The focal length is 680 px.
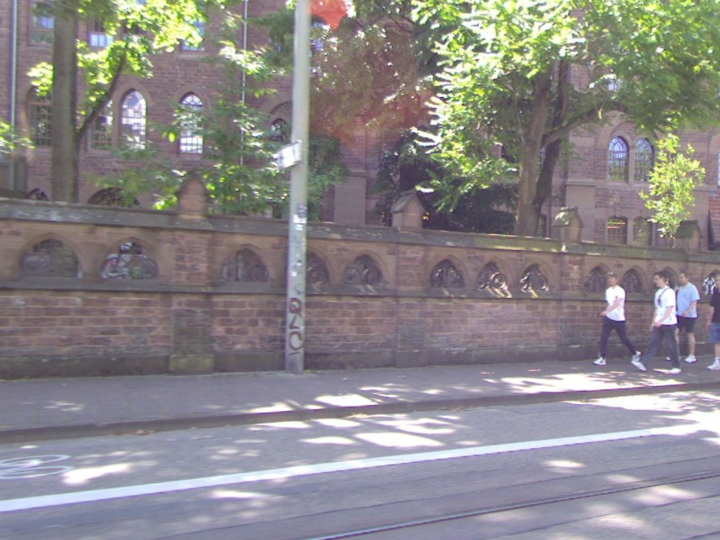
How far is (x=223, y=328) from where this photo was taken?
409 inches

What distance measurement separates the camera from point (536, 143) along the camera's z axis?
14.8m

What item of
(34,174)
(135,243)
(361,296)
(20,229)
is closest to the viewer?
(20,229)

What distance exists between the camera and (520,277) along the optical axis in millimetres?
12655

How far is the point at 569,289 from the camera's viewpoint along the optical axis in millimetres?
12853

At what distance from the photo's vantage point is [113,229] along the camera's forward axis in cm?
983

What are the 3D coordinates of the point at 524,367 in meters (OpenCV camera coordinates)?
(2.81, 1.59, 11.38)

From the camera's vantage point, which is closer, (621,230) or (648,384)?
(648,384)

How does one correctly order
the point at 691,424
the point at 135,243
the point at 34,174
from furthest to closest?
the point at 34,174
the point at 135,243
the point at 691,424

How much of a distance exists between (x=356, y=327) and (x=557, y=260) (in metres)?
4.32

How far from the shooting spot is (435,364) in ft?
37.2

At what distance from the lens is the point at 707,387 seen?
1047 cm

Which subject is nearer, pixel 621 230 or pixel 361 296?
pixel 361 296

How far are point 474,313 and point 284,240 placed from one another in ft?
12.0

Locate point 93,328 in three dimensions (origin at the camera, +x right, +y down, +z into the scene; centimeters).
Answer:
(-355, 76, 970)

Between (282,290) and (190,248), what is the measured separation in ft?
4.81

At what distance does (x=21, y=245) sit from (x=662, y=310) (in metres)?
10.1

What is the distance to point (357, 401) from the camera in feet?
27.5

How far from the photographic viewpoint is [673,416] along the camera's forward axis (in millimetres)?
7743

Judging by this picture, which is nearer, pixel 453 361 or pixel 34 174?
pixel 453 361

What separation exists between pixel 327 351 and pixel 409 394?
7.94ft

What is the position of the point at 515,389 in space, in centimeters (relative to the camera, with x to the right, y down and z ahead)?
(219, 161, 939)

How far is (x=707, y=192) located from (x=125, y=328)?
27664mm
